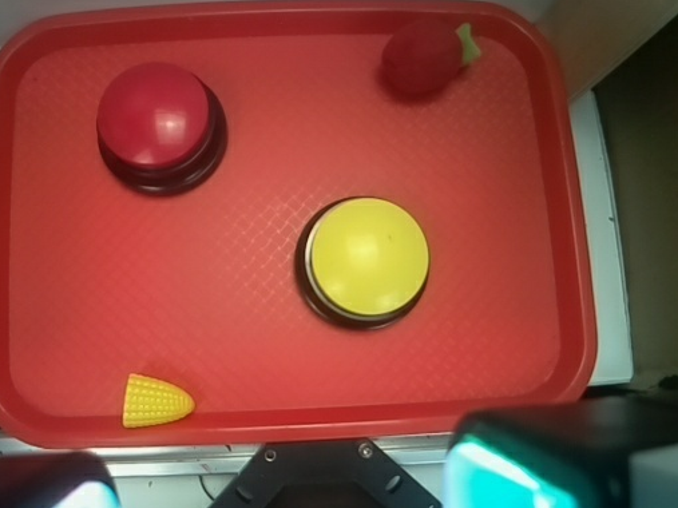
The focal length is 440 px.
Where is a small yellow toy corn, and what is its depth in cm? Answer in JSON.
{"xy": [155, 401], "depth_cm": 27.3}
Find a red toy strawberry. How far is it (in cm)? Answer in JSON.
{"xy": [423, 58], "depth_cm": 28.8}
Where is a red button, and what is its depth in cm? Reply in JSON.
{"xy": [157, 115], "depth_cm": 27.1}
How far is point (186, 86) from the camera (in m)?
0.275
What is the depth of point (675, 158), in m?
0.259
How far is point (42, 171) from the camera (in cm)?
30.1
